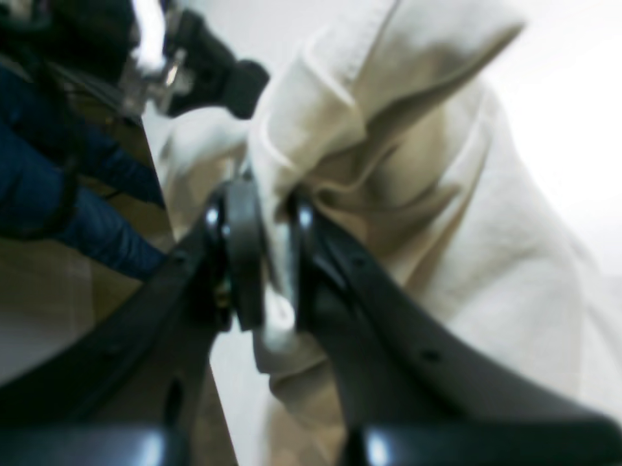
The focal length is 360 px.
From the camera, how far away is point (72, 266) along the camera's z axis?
162.2 centimetres

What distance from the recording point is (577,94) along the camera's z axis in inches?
8.14

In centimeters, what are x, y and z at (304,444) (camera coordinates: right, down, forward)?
(-0.4, 12.5, 20.9)

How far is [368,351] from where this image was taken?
0.223ft

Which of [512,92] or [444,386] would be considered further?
[512,92]

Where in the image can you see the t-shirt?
[472,271]

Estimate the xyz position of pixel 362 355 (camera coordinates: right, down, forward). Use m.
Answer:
(0.010, 0.024, 0.071)

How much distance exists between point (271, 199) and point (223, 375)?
0.189m

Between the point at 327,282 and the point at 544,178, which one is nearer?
the point at 327,282

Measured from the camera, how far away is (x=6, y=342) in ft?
4.109

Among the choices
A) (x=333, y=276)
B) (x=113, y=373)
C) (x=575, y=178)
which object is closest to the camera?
(x=113, y=373)

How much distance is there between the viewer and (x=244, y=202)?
9.4 cm

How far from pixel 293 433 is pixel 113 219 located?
870mm

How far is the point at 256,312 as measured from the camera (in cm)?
9.8

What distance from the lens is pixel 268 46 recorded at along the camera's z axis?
333mm

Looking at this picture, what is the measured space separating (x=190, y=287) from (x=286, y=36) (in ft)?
1.035

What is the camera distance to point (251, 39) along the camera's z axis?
1.144 feet

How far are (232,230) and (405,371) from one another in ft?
0.174
